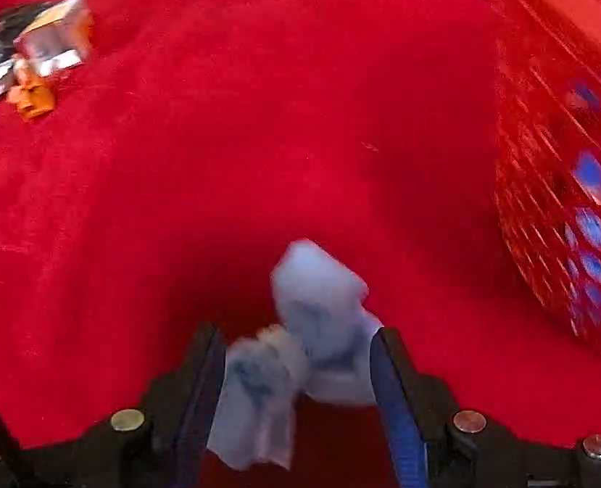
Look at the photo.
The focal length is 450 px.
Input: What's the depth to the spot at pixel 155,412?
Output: ~8.1 cm
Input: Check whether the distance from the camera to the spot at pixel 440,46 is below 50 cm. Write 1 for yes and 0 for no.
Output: 1
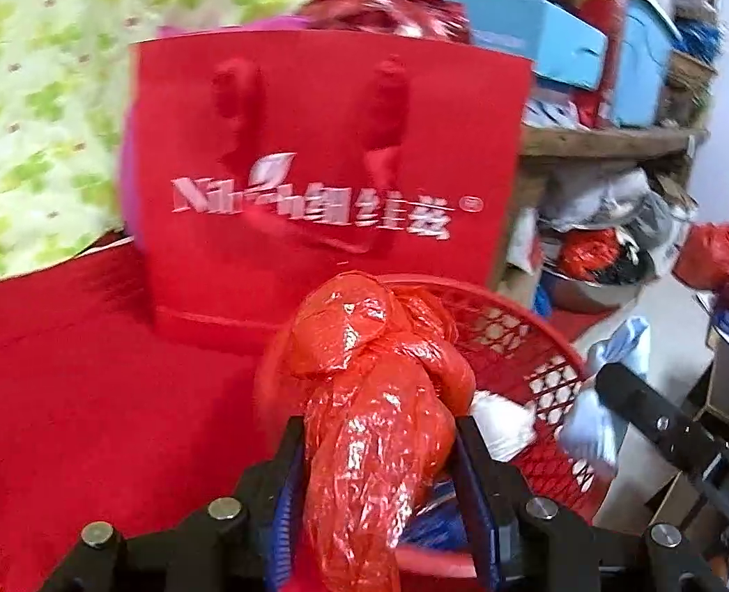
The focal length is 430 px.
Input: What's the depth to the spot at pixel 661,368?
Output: ~113.1 cm
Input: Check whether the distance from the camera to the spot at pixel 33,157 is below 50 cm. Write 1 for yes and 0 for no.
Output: 0
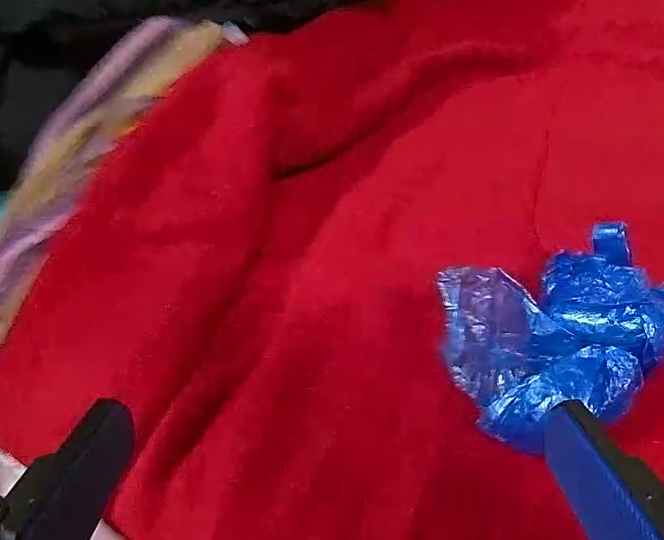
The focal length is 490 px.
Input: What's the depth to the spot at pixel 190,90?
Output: ~29.2 cm
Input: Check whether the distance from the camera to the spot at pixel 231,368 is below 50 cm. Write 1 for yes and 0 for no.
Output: 1
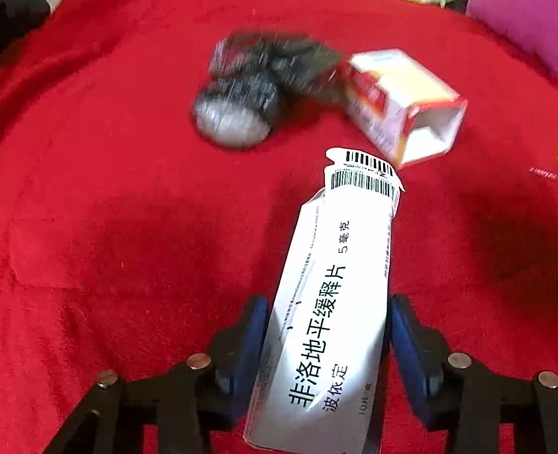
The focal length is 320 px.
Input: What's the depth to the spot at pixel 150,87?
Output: ~25.7 cm
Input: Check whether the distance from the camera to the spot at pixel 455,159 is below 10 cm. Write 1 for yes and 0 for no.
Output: 0
